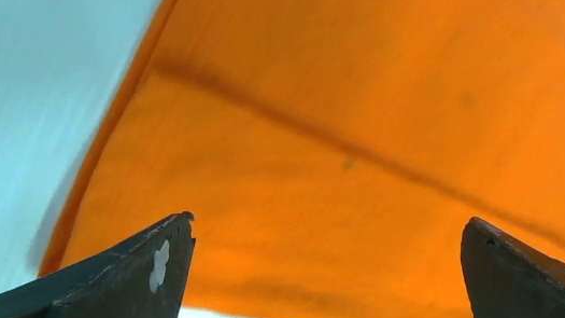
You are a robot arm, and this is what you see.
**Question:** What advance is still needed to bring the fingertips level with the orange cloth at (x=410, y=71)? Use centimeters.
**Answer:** About 10.8 cm

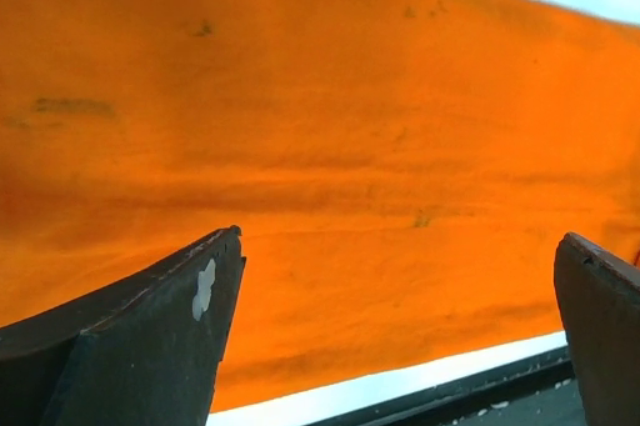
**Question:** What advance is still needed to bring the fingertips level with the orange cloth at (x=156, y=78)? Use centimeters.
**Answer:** About 5.8 cm

